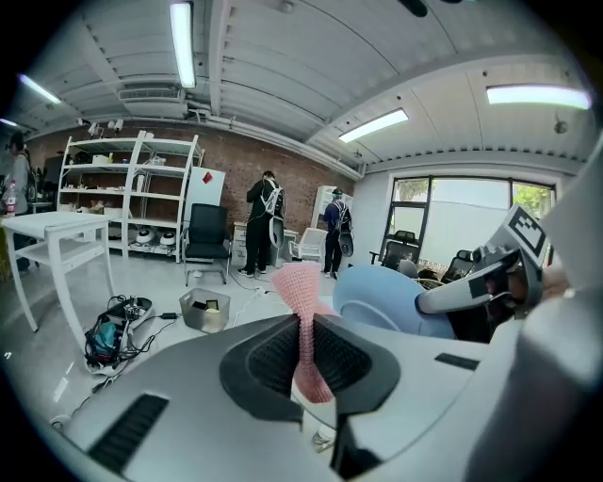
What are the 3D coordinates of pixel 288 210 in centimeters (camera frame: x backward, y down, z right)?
(-310.8, -71.1, -32.3)

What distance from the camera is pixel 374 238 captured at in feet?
10.628

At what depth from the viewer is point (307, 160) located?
3053 millimetres

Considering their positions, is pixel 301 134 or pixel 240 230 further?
pixel 301 134

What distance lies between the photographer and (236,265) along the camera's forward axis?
2.282m

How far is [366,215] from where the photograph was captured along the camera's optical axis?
343.9 centimetres

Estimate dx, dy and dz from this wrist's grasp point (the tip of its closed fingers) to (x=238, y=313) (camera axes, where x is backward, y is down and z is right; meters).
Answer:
(-1.060, 0.611, -0.603)

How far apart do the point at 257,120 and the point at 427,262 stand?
172.54 inches

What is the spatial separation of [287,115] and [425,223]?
11.048ft

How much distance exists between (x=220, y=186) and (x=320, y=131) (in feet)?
6.531

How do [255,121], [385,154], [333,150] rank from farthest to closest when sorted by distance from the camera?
[333,150], [385,154], [255,121]

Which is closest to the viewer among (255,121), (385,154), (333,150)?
(255,121)

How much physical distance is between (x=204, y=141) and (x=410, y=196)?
172.98 inches

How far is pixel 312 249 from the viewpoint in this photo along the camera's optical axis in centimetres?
241.1

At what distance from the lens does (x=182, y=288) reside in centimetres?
124.3

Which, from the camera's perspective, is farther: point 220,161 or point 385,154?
point 385,154

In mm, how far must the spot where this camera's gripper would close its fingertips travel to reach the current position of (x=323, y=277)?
2566

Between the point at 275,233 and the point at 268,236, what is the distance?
15.7 centimetres

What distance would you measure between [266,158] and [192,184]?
60.64 inches

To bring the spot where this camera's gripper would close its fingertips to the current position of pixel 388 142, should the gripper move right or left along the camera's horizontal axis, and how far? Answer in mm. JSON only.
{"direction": "right", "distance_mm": 1652}

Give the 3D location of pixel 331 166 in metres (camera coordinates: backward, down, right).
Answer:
(-3.172, -1.847, 0.672)

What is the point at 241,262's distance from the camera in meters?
2.309

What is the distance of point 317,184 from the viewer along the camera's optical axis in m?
3.302

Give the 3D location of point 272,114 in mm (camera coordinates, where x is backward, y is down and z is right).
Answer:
(-2022, -2309, -550)

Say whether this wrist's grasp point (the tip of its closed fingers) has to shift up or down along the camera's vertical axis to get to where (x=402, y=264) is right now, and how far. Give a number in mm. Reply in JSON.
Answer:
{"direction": "down", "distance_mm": 153}

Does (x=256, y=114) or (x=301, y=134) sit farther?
(x=301, y=134)

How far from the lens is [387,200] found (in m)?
3.038
